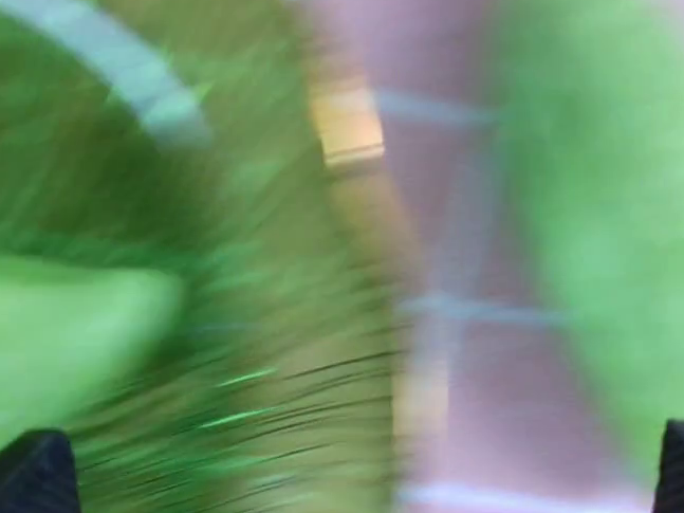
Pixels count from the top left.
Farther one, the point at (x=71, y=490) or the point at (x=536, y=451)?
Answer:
The point at (x=536, y=451).
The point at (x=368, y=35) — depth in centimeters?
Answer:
24.4 centimeters.
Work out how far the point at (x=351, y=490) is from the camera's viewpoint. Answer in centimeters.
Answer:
21.1 centimeters.
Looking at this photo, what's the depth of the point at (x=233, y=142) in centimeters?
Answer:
20.8 centimeters.
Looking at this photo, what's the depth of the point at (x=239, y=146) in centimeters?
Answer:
20.8 centimeters.
